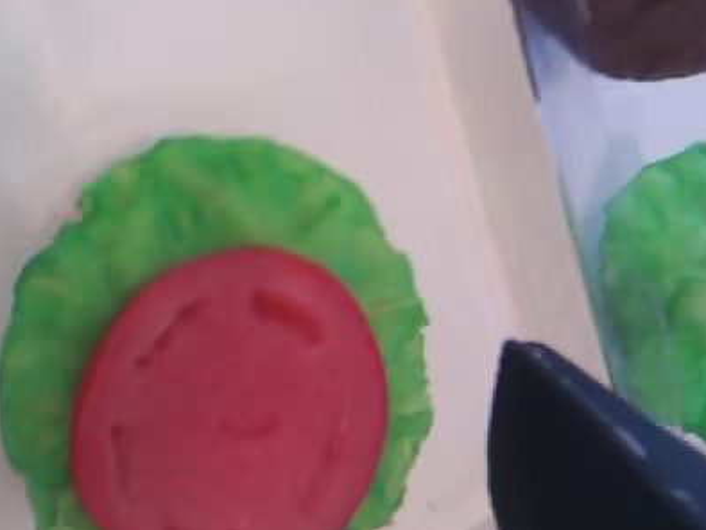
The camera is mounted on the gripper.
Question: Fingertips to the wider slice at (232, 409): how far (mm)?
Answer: 82

